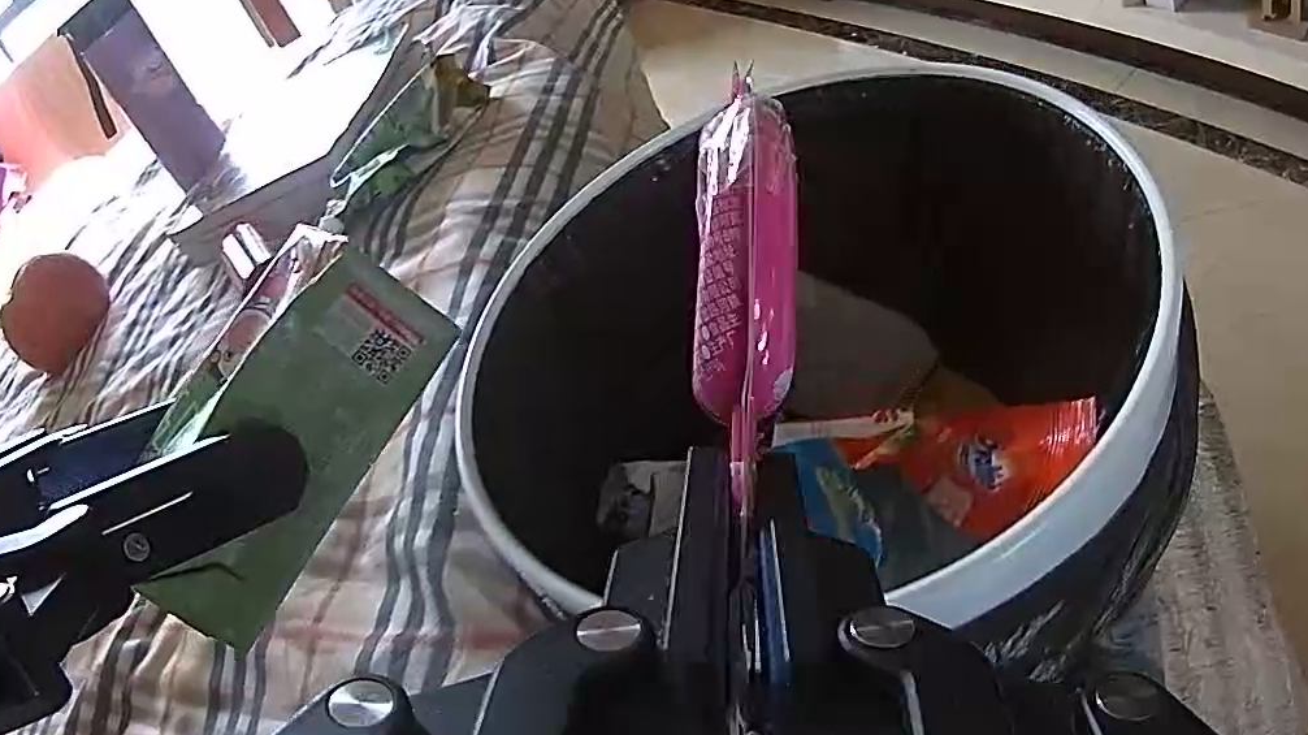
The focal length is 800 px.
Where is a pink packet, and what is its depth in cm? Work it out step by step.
Position in the image: (745, 337)
Edges: (696, 294), (794, 296)
Apparent size = √((794 − 696)² + (296 − 294)²) = 98 px
Actual size ≈ 1.4 cm
Depth = focal length × actual size / apparent size = 800 × 1.4 / 98 = 11.4 cm
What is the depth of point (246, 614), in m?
0.129
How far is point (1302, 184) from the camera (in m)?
0.774
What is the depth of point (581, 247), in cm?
27.7
